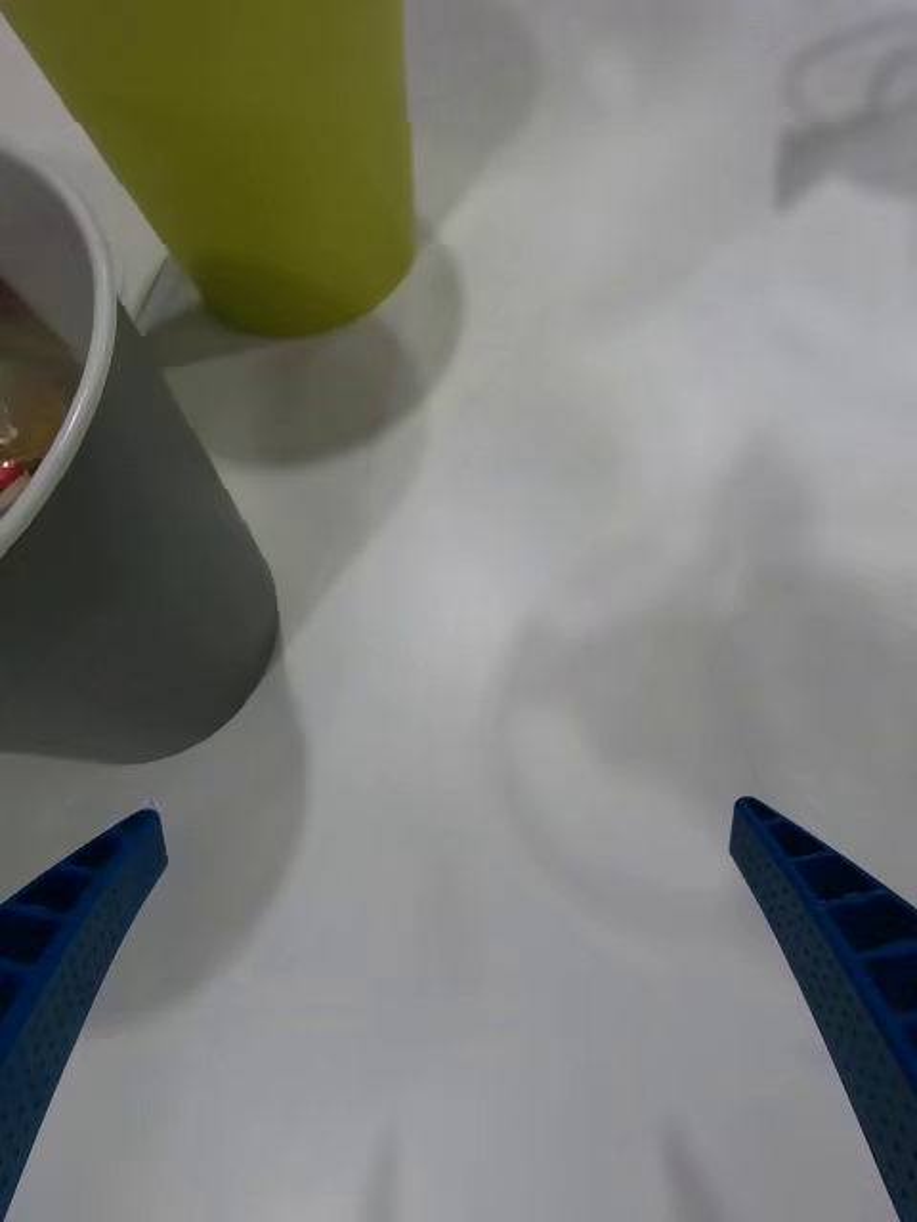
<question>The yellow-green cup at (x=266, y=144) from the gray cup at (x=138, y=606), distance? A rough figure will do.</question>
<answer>237 mm</answer>
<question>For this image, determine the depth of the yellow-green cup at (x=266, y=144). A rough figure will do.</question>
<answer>354 mm</answer>
